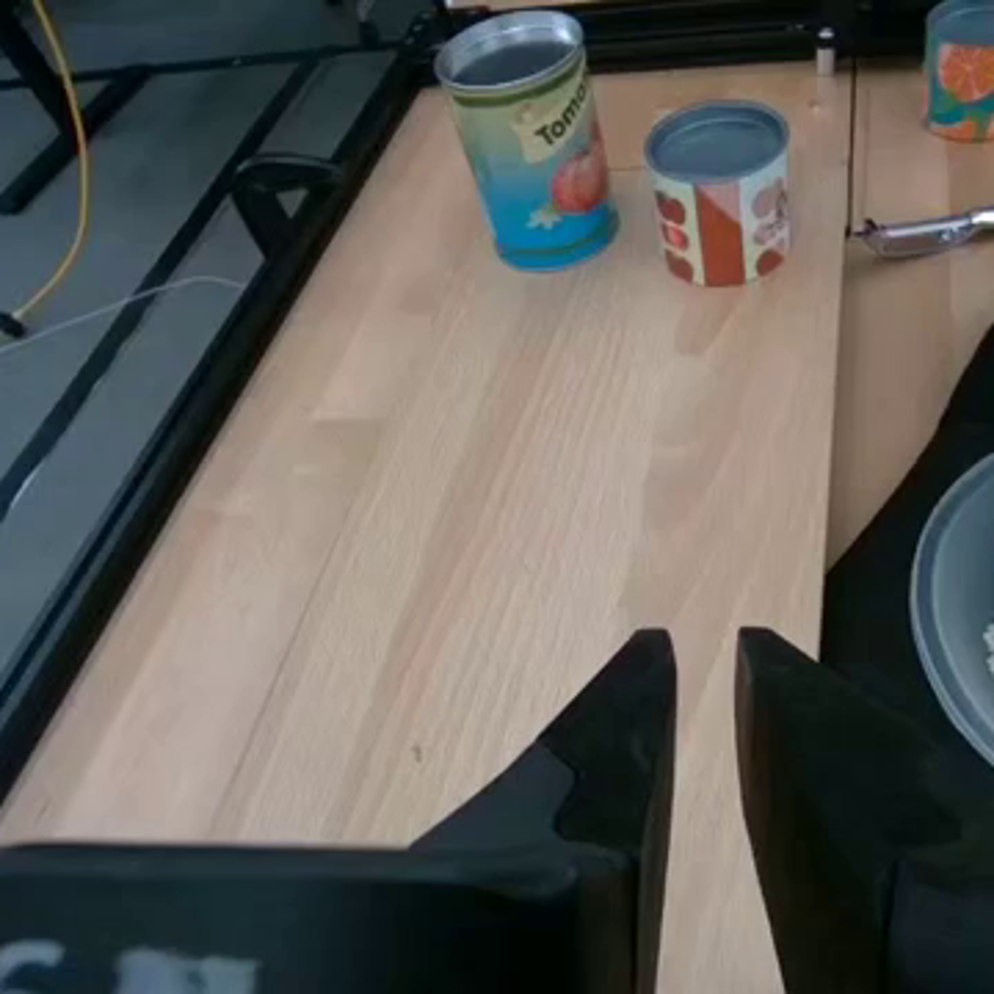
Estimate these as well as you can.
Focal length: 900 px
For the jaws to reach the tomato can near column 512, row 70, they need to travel 0.059 metres to the left, 0.104 metres up and 0.356 metres forward.
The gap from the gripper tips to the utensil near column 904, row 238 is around 0.423 metres.
